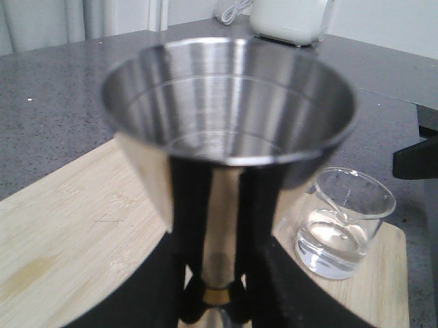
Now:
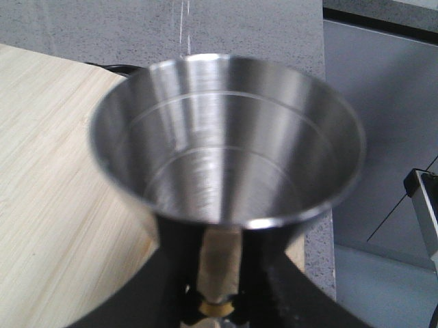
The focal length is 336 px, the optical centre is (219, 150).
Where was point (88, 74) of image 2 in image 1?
hidden
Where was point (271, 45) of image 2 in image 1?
[367, 156]
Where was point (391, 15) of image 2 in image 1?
out of view
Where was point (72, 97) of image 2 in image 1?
hidden
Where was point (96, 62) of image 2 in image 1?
hidden
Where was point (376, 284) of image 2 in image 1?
out of view
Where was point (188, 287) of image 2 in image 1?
on the gripper
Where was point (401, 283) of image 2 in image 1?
out of view
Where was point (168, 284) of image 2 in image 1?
on the gripper
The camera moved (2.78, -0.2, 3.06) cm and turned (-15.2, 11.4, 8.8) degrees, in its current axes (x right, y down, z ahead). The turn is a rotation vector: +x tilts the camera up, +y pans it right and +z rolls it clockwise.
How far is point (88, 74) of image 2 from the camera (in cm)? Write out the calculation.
Match in image 1: hidden, so can't triangulate
Estimated depth ≈ 27.9 cm
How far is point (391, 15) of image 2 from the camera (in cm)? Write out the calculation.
Match in image 1: out of view, so can't triangulate
Estimated depth ≈ 64.9 cm
